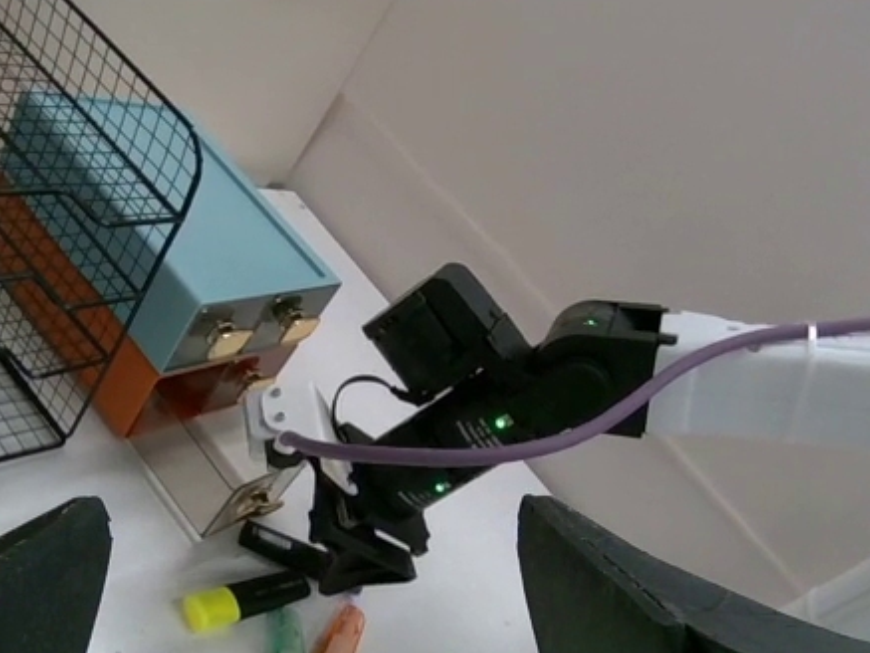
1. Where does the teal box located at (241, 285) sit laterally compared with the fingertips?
About 6.1 cm left.
